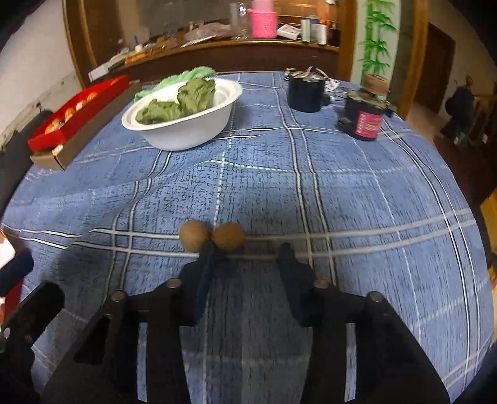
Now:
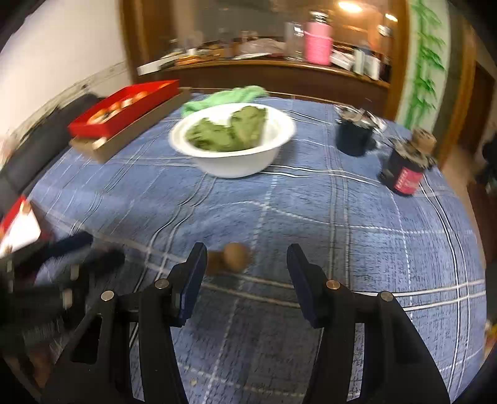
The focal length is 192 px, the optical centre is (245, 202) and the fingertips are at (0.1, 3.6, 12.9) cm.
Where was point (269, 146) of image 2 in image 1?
[218, 107]
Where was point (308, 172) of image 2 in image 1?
[264, 131]
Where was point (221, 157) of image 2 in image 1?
[171, 124]
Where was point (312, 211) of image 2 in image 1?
[273, 161]
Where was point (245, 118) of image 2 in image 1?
[192, 90]
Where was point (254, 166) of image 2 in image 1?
[207, 133]
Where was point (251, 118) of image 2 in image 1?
[198, 89]
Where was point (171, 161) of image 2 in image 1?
[127, 148]
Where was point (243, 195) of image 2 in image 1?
[200, 160]
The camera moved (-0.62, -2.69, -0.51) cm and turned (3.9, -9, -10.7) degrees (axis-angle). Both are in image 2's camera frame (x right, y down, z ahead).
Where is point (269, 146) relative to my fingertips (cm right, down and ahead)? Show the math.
Same point in image 1: (218, 107)
Lens distortion: too large to triangulate
Estimated depth ≈ 17.8 cm
Right of the camera ≈ 2.3 cm
Down from the camera ≈ -5.4 cm
From the fingertips = (right, down, depth) − fingertips = (2.3, -5.4, 17.8) − (0.1, 3.6, 12.9) = (2.2, -9.0, 4.9) cm
Between the fingers? no
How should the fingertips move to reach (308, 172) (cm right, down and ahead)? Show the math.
Same point in image 1: (264, 131)
Lens distortion: too large to triangulate
Estimated depth ≈ 22.7 cm
Right of the camera ≈ 7.8 cm
Down from the camera ≈ -3.8 cm
From the fingertips = (right, down, depth) − fingertips = (7.8, -3.8, 22.7) − (0.1, 3.6, 12.9) = (7.7, -7.4, 9.8) cm
Between the fingers? no
